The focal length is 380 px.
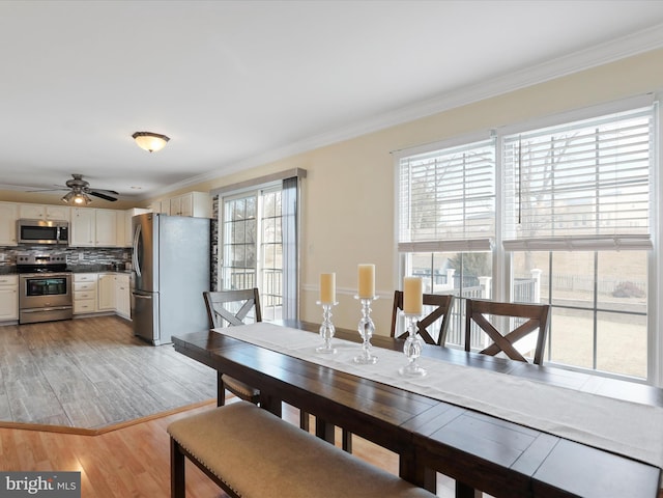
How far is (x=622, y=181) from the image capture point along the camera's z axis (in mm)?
2162

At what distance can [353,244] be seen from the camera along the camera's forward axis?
359 cm

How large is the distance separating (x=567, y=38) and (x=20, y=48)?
10.3 feet

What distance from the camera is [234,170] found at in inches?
205

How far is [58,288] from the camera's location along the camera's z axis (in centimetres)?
680

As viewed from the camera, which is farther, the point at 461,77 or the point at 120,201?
the point at 120,201

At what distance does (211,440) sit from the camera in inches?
58.9

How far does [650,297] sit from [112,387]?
4.05 m

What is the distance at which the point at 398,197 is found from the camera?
10.5 feet

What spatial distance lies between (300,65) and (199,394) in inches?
106

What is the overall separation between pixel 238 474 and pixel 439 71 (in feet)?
8.27

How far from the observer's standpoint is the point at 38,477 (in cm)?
199

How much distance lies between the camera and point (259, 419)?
1.65 meters

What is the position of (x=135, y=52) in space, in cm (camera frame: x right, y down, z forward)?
(-118, -118, 228)

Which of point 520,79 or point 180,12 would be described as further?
point 520,79

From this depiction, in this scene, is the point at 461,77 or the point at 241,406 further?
the point at 461,77

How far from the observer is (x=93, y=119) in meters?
3.43

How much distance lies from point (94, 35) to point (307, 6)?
3.99ft

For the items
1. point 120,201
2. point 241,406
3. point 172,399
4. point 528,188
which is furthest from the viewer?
point 120,201

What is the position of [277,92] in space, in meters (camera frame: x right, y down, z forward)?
(-0.41, -1.19, 2.89)

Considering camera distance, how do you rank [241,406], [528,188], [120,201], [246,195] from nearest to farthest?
[241,406], [528,188], [246,195], [120,201]

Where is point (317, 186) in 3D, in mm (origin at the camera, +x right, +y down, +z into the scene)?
(-146, -656, 3969)

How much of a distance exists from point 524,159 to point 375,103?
47.8 inches
